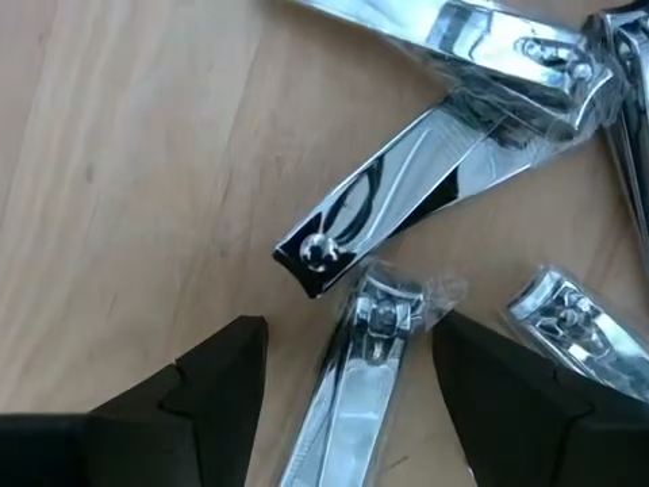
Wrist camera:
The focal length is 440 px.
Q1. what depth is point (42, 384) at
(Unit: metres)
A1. approximately 0.108 m

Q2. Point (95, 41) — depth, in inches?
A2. approximately 3.7 in

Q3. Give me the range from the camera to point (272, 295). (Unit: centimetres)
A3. approximately 10.6 cm

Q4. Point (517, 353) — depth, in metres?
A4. approximately 0.081 m

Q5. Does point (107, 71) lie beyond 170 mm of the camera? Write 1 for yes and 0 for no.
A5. 0

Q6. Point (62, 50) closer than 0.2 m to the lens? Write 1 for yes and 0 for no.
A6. 1

